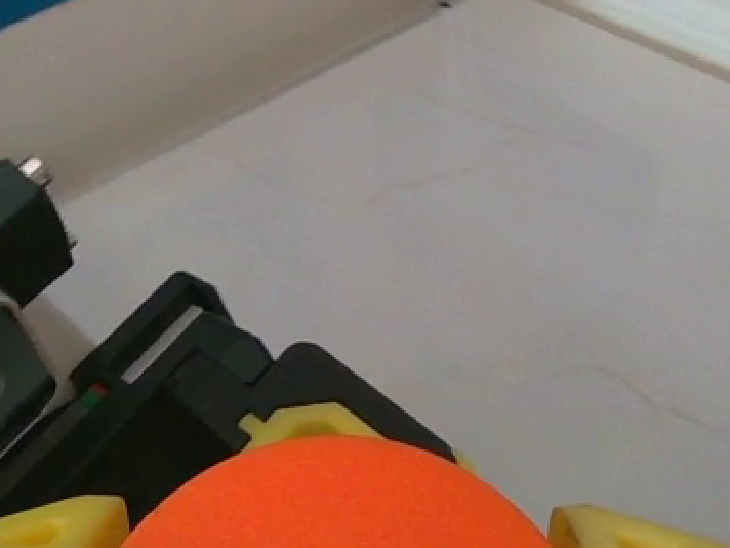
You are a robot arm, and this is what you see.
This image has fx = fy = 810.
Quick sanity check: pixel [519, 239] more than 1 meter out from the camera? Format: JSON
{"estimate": false}
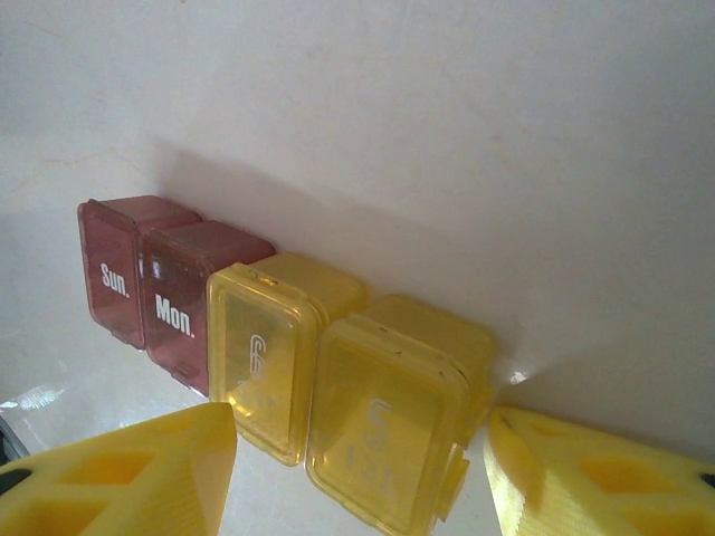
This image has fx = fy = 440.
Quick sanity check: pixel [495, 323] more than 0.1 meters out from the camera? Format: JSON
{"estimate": false}
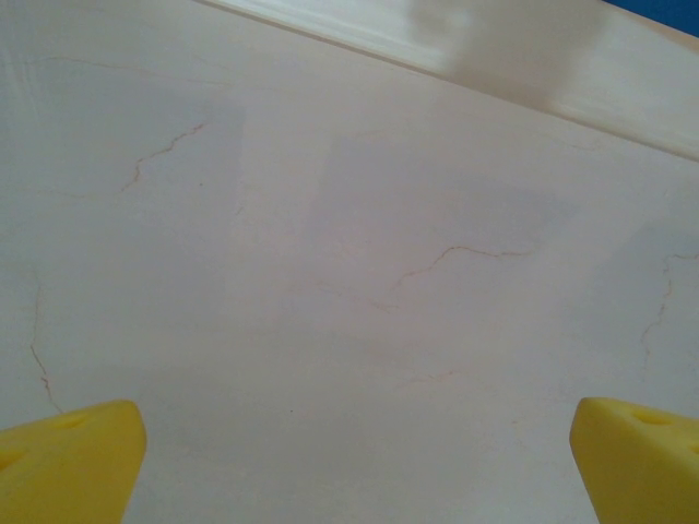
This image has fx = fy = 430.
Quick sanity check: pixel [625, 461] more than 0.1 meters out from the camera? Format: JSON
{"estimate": false}
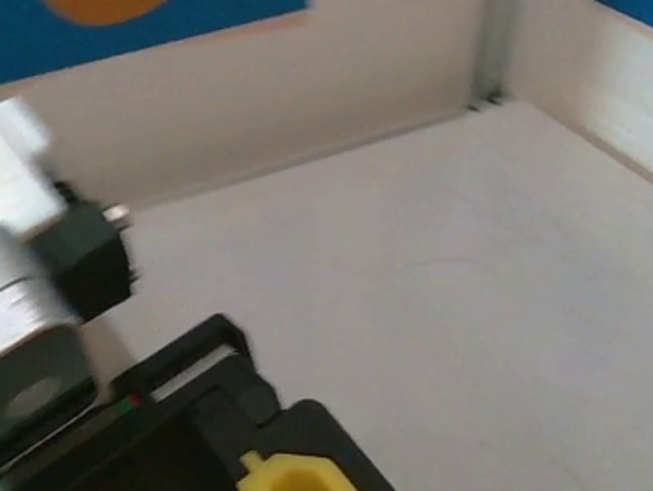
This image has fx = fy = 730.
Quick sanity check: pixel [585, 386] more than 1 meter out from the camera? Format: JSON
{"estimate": false}
